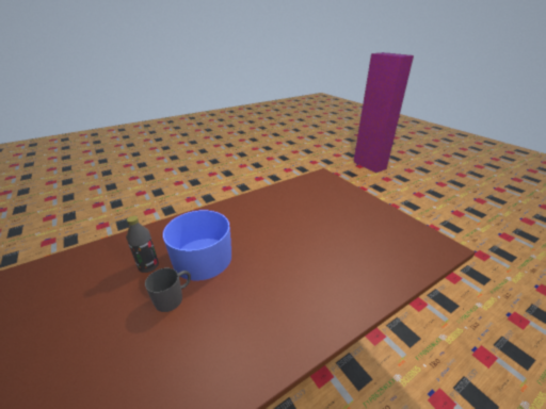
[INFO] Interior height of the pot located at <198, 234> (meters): 0.127
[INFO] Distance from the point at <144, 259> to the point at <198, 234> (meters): 0.211
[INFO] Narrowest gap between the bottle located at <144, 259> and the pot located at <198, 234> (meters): 0.043
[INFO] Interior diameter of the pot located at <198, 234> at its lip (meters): 0.204
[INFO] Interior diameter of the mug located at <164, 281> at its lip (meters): 0.087
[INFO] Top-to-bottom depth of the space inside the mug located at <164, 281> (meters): 0.088
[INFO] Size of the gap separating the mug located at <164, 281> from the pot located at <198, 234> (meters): 0.019
